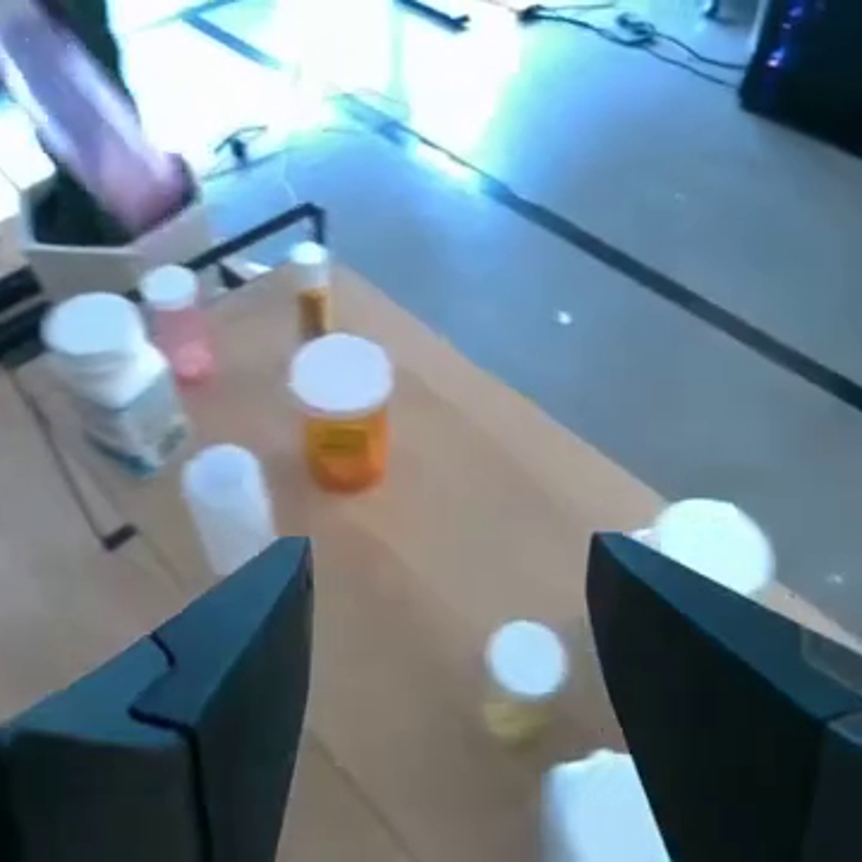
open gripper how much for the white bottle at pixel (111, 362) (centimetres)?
about 4.2cm
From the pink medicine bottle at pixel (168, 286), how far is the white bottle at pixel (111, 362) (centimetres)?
about 6.9cm
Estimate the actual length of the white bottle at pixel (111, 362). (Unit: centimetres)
about 8.7cm
